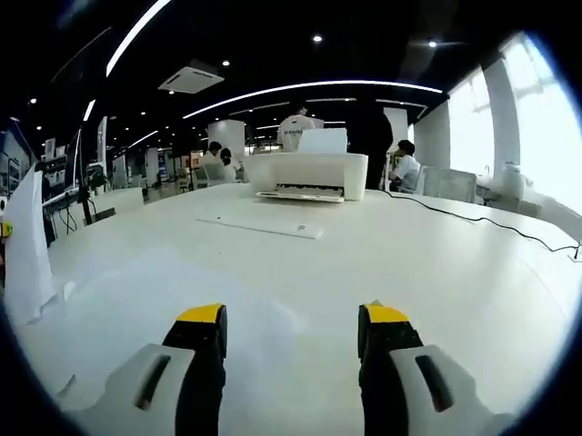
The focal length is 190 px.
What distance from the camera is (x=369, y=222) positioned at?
389 millimetres

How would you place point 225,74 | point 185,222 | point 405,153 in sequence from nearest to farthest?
point 185,222 < point 405,153 < point 225,74

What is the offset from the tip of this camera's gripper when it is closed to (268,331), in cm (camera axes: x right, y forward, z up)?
(-2.9, 0.4, -3.1)

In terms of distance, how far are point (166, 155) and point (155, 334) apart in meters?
5.776

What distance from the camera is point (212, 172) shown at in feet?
9.679

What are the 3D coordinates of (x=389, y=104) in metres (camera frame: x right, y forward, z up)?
(2.753, 4.145, 3.273)

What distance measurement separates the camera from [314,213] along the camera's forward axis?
1.506 ft

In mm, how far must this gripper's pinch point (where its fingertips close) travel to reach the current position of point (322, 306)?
42

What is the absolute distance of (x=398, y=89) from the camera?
322.7cm

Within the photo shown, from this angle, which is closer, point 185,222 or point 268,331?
point 268,331

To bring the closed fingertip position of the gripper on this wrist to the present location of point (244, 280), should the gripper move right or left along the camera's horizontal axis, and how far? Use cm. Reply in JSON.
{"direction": "left", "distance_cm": 6.4}

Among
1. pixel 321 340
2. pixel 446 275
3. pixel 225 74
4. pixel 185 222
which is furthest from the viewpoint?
pixel 225 74

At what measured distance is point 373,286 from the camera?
0.182m

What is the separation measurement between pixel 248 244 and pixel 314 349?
207 mm

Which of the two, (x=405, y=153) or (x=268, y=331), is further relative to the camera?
(x=405, y=153)

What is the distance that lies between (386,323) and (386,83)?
428.9cm

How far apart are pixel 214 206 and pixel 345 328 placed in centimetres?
53.3

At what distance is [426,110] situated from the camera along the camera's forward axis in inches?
142.05

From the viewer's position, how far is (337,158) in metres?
0.533

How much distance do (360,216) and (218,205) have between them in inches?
16.44

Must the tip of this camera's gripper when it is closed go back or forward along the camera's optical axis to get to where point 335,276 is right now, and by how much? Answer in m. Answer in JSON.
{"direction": "forward", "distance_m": 0.080}

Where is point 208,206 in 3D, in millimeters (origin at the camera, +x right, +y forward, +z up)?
(-261, 565, 46)

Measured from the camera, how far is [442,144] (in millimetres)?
3168

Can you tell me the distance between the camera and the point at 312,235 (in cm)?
32.5

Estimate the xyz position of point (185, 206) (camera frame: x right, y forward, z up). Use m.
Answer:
(-0.359, 0.583, 0.050)

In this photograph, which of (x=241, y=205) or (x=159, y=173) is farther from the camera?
(x=159, y=173)

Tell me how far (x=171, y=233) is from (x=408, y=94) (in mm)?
5381
